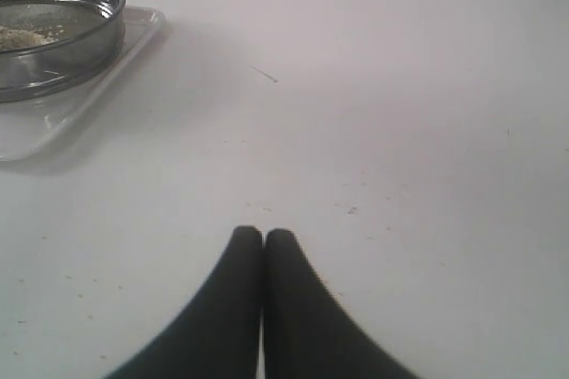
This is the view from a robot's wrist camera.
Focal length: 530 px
Does the TCP fall short of the tray @ [13, 131] after 37 centimetres along its heading?
Answer:
no
How far must I translate sideways so my jaws align with the tray @ [13, 131]?
Answer:
19.0 centimetres to the left
